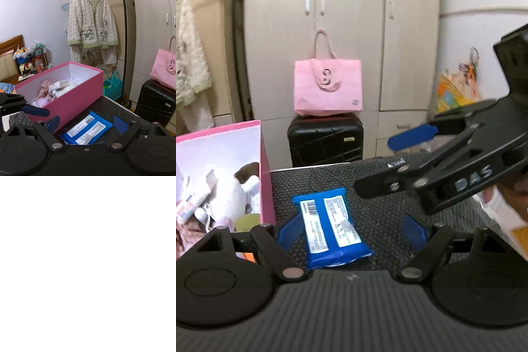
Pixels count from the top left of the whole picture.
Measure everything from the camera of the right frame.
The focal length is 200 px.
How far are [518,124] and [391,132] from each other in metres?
1.158

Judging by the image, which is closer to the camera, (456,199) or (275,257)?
(275,257)

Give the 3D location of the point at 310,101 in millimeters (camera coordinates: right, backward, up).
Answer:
(-184, -846, 332)

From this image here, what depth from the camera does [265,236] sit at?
3.40 inches

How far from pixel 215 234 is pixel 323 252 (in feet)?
0.558

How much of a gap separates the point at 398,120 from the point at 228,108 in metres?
1.029

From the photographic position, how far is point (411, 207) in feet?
1.039

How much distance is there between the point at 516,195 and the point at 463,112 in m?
0.094

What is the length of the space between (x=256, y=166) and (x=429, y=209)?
0.283 metres

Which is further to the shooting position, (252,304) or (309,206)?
(309,206)

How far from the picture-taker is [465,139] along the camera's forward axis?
0.370 feet

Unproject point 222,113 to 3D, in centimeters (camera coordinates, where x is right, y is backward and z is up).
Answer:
(-77.5, -98.4, 36.8)

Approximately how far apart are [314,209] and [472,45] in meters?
0.974

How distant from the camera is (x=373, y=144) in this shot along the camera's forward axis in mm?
1236

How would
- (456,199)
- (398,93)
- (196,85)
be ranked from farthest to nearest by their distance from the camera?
(398,93)
(196,85)
(456,199)

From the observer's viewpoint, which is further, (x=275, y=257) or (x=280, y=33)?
(x=280, y=33)

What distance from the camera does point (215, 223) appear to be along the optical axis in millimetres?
214

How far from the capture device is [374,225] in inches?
11.45

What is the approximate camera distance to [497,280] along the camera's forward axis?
0.154 feet

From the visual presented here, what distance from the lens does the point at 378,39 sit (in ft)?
2.781

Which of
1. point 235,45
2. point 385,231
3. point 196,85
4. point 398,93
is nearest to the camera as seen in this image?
point 385,231

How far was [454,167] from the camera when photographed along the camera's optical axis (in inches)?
3.58

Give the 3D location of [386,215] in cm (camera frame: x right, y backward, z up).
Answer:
(5.3, -30.6, -6.0)
